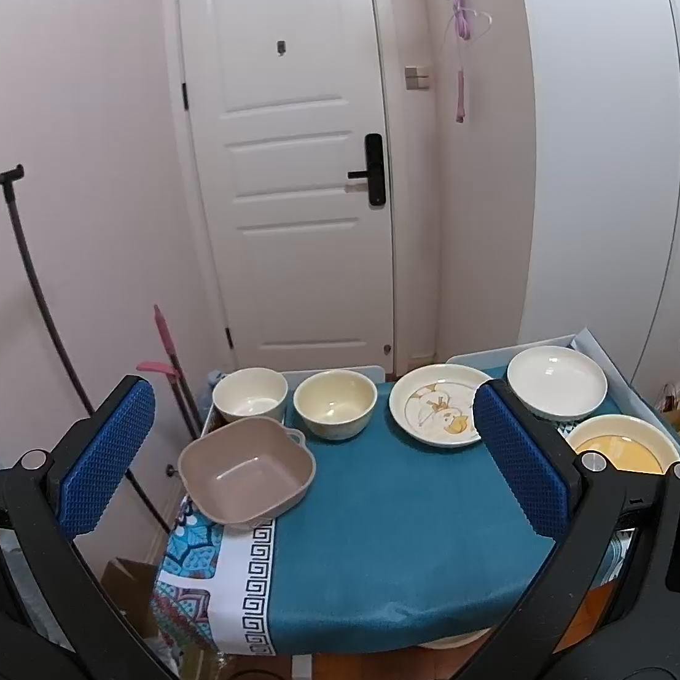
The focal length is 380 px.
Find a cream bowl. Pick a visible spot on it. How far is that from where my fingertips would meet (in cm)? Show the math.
Where the fingertips would meet: at (315, 384), depth ≈ 13.1 cm
Cream bowl: at (335, 405), depth ≈ 58.7 cm
Ahead = object depth - fingertip depth = 58.7 - 13.1 = 45.6 cm
Right of the fingertips ≈ 3.0 cm
Down from the fingertips ≈ 15.7 cm
Straight-line distance = √(ahead² + right² + down²) = √(45.6² + 3.0² + 15.7²) = 48.3 cm
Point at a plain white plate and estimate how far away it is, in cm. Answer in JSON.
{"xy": [557, 382], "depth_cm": 55.9}
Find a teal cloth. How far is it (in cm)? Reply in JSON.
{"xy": [378, 535], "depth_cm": 39.4}
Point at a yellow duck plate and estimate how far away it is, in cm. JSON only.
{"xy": [623, 446], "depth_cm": 39.9}
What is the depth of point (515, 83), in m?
0.608
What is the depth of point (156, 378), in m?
1.069
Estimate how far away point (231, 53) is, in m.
1.204
